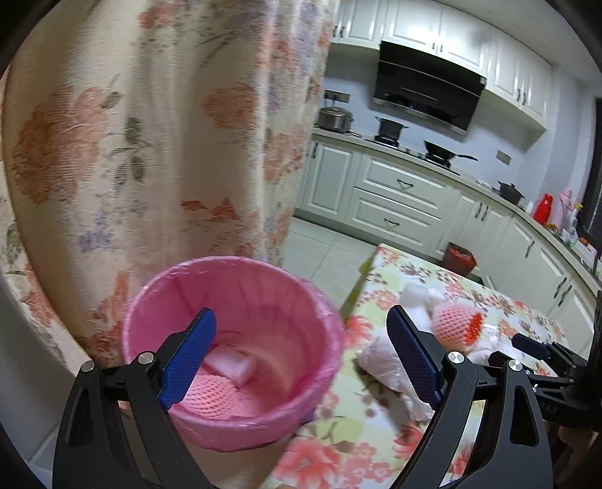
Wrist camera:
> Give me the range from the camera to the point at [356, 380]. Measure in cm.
26.9 centimetres
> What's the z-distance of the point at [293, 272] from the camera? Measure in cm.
142.9 centimetres
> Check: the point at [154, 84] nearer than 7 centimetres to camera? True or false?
False
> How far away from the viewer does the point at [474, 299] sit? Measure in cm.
45.6 centimetres
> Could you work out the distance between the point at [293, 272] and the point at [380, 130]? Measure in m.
1.322 metres
